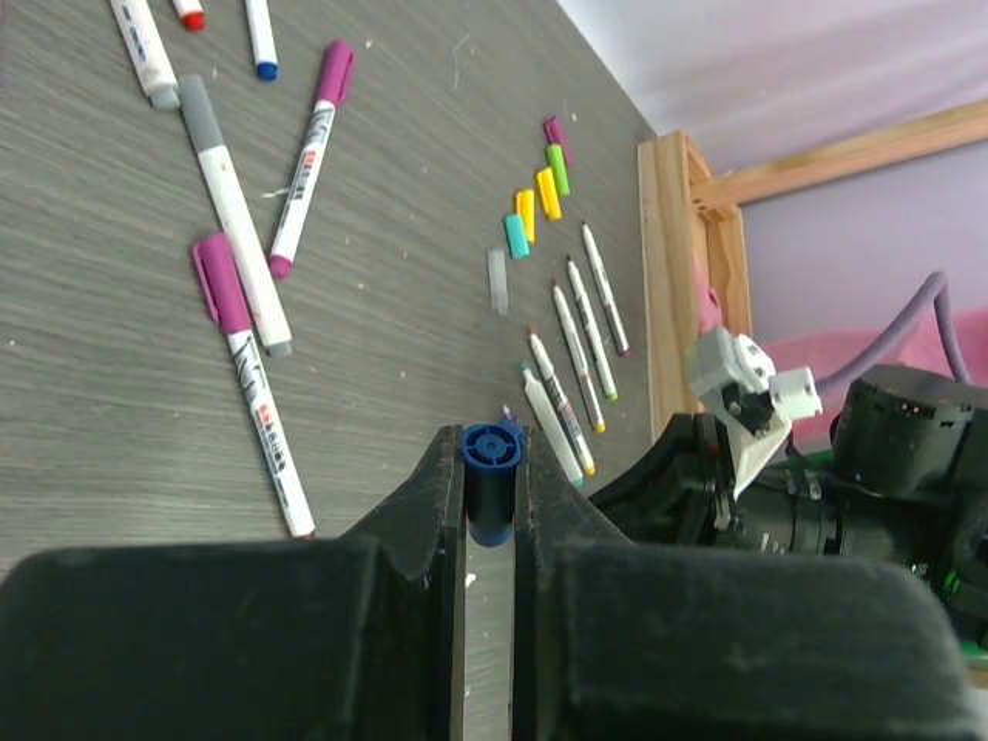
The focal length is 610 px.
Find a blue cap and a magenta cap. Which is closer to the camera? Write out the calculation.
Blue cap: pixel (266, 70), depth ≈ 28.2 cm
Magenta cap: pixel (210, 255), depth ≈ 24.6 cm
Compare the depths: 24.6 < 28.2
Answer: magenta cap
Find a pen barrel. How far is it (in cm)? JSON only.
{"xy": [244, 351], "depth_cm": 25.3}
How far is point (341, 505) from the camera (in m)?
0.295
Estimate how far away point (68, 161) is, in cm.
21.5
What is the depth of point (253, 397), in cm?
25.6
